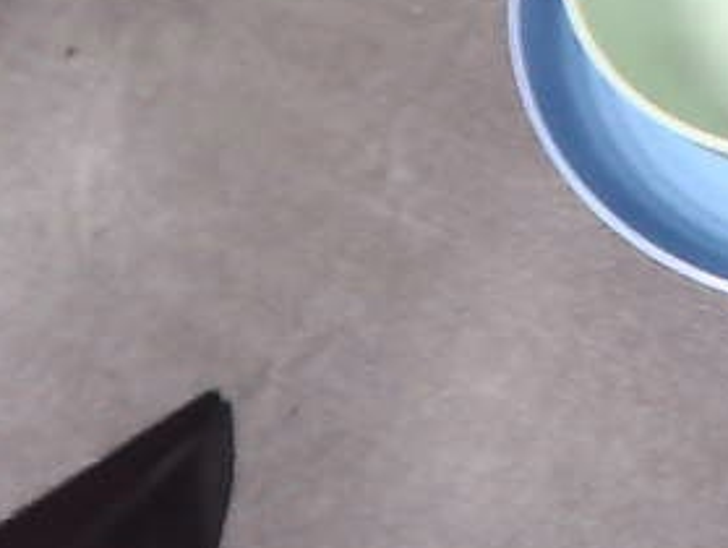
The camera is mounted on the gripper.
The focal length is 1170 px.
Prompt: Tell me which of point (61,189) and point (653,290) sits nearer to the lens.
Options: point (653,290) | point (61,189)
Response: point (653,290)

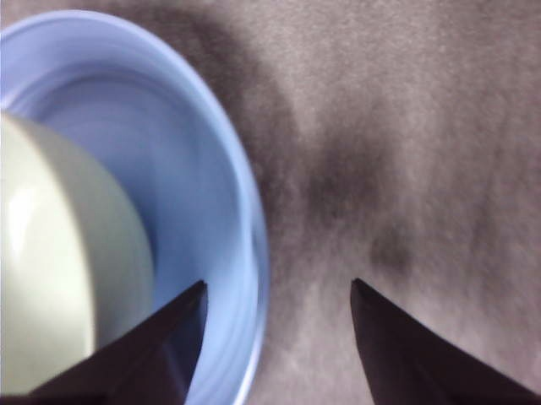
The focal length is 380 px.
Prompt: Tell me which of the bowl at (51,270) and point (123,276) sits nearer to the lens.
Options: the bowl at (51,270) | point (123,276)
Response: point (123,276)

